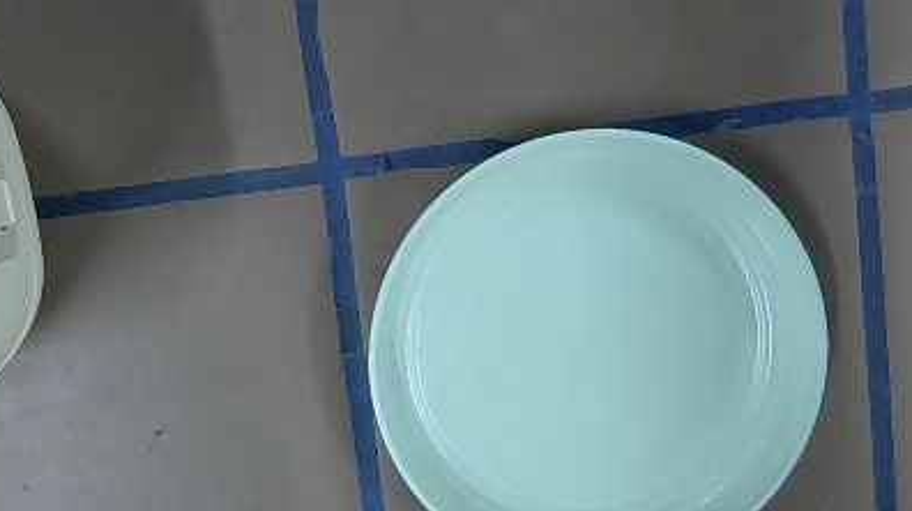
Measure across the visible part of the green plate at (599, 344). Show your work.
Actual span ≈ 20.1 cm
Opposite edges: (371, 353), (825, 353)
Span in pixels = 825 − 371 = 454 px
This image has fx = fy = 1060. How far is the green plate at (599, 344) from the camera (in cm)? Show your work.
Distance = focal length × actual span / span in pixels = 1060 × 20.1 / 454 = 46.9 cm
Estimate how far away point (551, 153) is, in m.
0.46
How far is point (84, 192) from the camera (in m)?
0.48
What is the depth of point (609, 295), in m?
0.48
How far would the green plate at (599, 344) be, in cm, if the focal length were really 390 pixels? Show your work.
Distance = focal length × actual span / span in pixels = 390 × 20.1 / 454 = 17.3 cm
